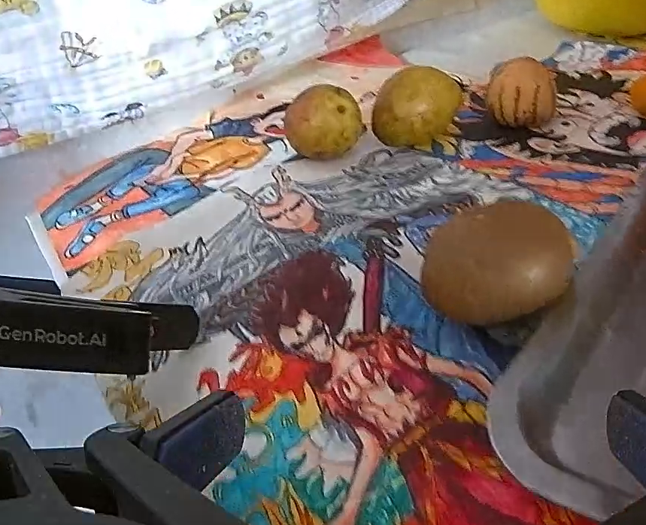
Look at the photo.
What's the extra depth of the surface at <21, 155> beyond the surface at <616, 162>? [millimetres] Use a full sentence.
How much farther the surface at <21, 155> is than the surface at <616, 162> from the camera: 94 mm.
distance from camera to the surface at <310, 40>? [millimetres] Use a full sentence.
The camera sees the surface at <310, 40> at a depth of 489 mm.
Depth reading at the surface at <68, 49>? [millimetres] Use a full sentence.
Judging by eye, the surface at <68, 49> is 375 mm from the camera.
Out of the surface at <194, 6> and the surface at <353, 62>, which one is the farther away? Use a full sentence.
Between the surface at <194, 6> and the surface at <353, 62>, the more distant from the lens is the surface at <353, 62>.
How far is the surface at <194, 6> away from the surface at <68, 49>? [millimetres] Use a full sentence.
The direct distance between the surface at <194, 6> and the surface at <68, 49> works out to 106 mm.
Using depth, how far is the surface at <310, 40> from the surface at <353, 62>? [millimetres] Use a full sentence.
The distance separating the surface at <310, 40> and the surface at <353, 62> is roughly 70 mm.
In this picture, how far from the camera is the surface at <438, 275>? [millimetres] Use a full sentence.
The camera sees the surface at <438, 275> at a depth of 216 mm.
